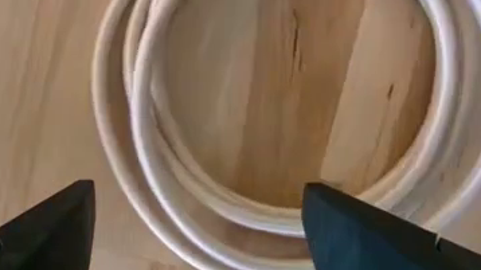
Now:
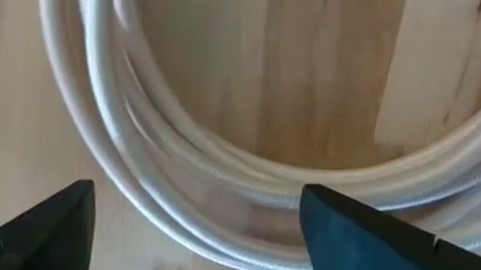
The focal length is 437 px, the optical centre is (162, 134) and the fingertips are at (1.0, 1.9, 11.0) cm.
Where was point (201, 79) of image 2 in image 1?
[201, 126]
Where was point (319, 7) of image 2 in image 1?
[287, 83]
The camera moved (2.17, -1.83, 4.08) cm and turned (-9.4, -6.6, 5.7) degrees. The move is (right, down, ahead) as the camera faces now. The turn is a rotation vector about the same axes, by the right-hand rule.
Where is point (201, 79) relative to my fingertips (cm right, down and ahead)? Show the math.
Match in image 1: (201, 126)
Lens distortion: small
Corrected for the turn = (201, 126) rotated by (9.4, 6.6, -5.7) degrees = (249, 46)
Parallax in x = 249 − 201 = 48 px
Pixels from centre = 249 − 162 = 87 px
Depth = (focal length × move right − pixels from centre × move ahead) ÷ parallax = (437 × 2.17 − 87 × 4.08) ÷ 48 = (948.29 − 354.96) ÷ 48 = 593.33 ÷ 48 = 12.4 cm
Right of the camera = (x − centre x) × depth ÷ focal length = (201 − 162) × 12.4 ÷ 437 = 1.1 cm
Down from the camera = (y − centre y) × depth ÷ focal length = (79 − 134) × 12.4 ÷ 437 = -1.6 cm
From the fingertips = (right, down, depth) − fingertips = (1.1, -1.6, 12.4) − (1.0, 1.9, 11.0) = (0.1, -3.5, 1.4) cm
Between the fingers? no
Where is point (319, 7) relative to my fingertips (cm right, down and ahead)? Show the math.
Match in image 1: (287, 83)
Lens distortion: small
Corrected for the turn = (287, 83) rotated by (9.4, 6.6, -5.7) degrees = (339, -11)
Parallax in x = 339 − 319 = 20 px
Pixels from centre = 339 − 162 = 177 px
Depth = (focal length × move right − pixels from centre × move ahead) ÷ parallax = (437 × 2.17 − 177 × 4.08) ÷ 20 = (948.29 − 722.16) ÷ 20 = 226.13 ÷ 20 = 11.3 cm
Right of the camera = (x − centre x) × depth ÷ focal length = (319 − 162) × 11.3 ÷ 437 = 4.1 cm
Down from the camera = (y − centre y) × depth ÷ focal length = (7 − 134) × 11.3 ÷ 437 = -3.3 cm
From the fingertips = (right, down, depth) − fingertips = (4.1, -3.3, 11.3) − (1.0, 1.9, 11.0) = (3.1, -5.2, 0.3) cm
Between the fingers? no
